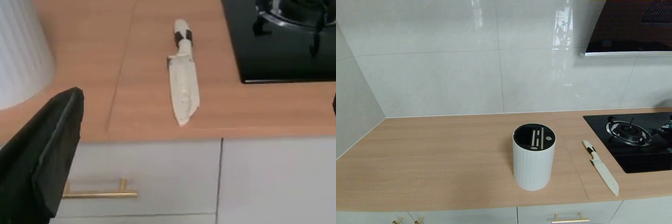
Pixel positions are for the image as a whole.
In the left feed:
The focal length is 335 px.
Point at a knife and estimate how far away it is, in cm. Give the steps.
Position in the image: (182, 83)
Edges: (168, 73), (196, 70)
Apparent size = √((196 - 168)² + (73 - 70)²) = 28 px
Actual size ≈ 4.2 cm
Depth = focal length × actual size / apparent size = 335 × 4.2 / 28 = 50.2 cm
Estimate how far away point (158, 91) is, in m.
0.487
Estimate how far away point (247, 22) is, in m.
0.634
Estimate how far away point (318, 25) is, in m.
0.609
